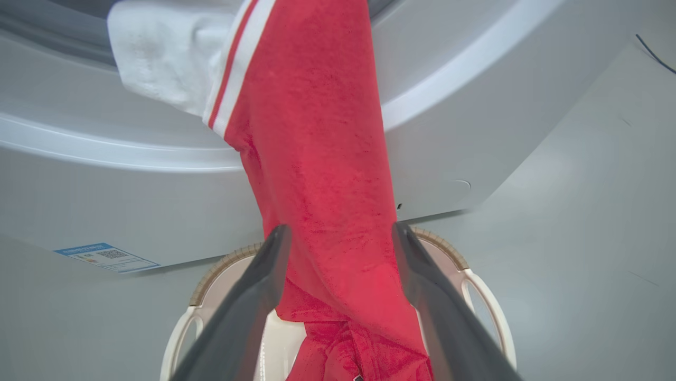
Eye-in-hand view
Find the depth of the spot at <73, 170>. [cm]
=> 18.5 centimeters
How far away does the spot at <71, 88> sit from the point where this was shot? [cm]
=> 16.0 centimeters
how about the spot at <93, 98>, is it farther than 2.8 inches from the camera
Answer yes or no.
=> yes
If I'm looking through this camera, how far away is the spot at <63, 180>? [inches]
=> 7.5 inches
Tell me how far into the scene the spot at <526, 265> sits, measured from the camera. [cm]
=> 44.9 centimeters
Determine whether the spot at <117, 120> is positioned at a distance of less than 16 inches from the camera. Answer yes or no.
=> yes
